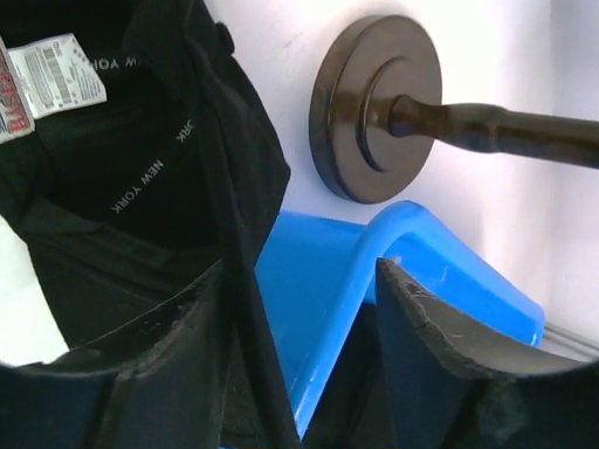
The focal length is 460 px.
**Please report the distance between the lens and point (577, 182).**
about 749 mm

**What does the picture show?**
A black fabric item with "NEW YORK" printed on it lies partly over a blue plastic container on a white surface, next to a dark brown round base with a post, with dark gripper fingers at the bottom.

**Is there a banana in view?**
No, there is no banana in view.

